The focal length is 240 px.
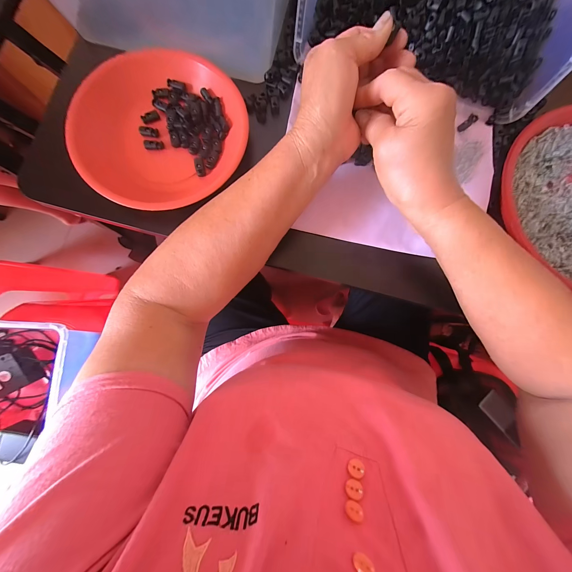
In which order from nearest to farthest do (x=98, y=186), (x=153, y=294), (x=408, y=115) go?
(x=408, y=115) < (x=153, y=294) < (x=98, y=186)

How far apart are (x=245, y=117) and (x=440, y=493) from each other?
15.04 inches

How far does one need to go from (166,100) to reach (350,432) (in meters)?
0.410

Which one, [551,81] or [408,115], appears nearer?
[408,115]

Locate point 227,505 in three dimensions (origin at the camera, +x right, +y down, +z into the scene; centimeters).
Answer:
(-3.5, 13.1, 14.5)

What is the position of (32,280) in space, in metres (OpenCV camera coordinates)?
(-0.736, -0.016, 0.703)

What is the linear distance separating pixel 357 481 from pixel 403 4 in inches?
19.74

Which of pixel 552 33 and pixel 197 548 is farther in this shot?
pixel 552 33

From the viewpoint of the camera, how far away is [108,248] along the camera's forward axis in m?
1.283

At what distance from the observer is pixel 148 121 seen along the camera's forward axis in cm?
29.2

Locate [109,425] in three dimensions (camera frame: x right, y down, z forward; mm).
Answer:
(-113, 90, 155)

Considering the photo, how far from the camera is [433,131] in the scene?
181mm

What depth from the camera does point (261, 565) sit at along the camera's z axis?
0.120 m

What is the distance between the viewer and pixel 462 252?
20.8 cm

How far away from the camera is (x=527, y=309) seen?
20.6 centimetres

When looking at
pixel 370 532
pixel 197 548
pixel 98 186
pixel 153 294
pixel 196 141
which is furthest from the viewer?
pixel 196 141

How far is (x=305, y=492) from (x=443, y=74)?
470mm

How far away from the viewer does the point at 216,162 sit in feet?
0.958

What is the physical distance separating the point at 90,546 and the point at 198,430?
0.240 ft

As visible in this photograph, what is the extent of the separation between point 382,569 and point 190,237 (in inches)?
10.32

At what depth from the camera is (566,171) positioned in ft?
1.012

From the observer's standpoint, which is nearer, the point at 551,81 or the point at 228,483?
the point at 228,483

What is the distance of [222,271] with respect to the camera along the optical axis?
23.3 centimetres
